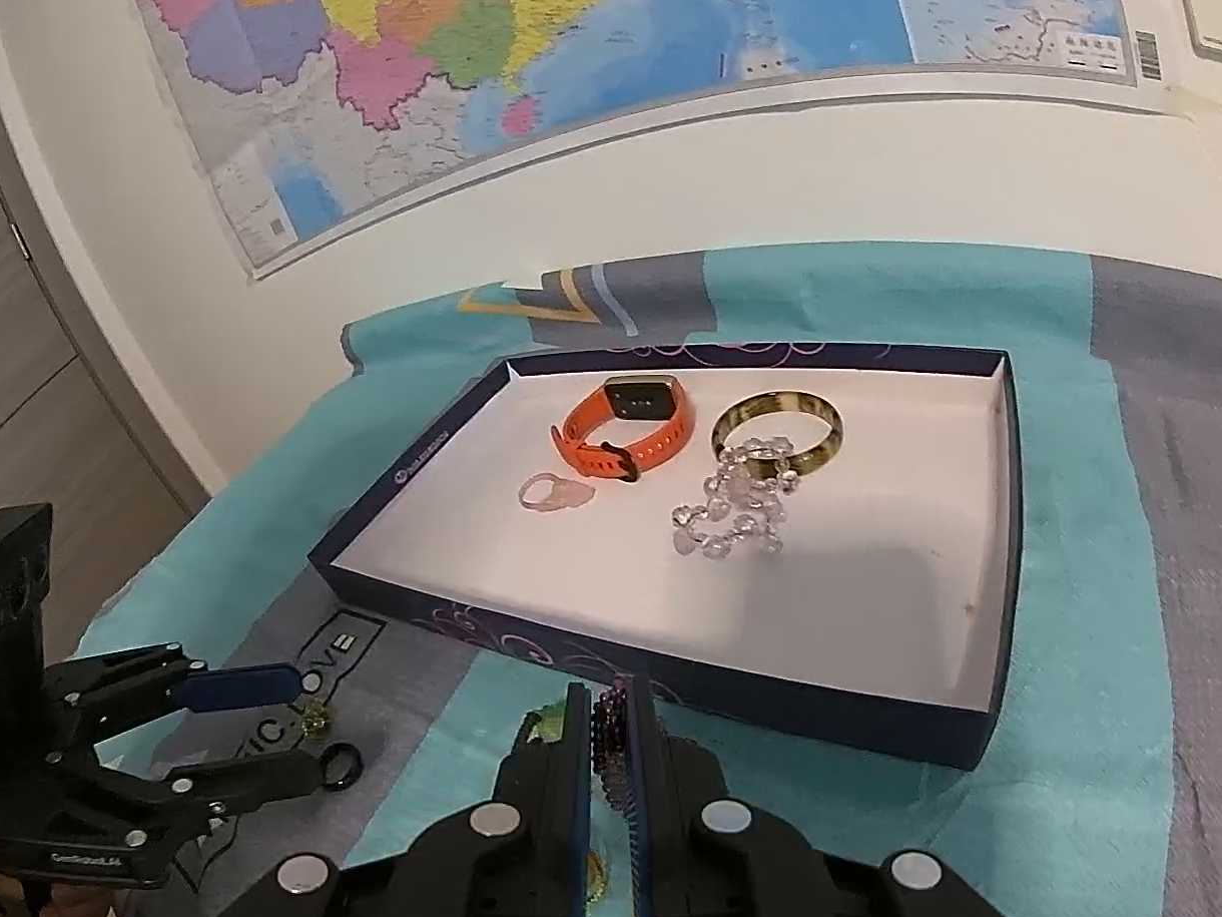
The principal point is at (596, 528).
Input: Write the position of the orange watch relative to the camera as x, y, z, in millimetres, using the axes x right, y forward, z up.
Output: (12, 320, 81)
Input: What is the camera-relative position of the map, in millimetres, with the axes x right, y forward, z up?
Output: (-235, 393, 421)
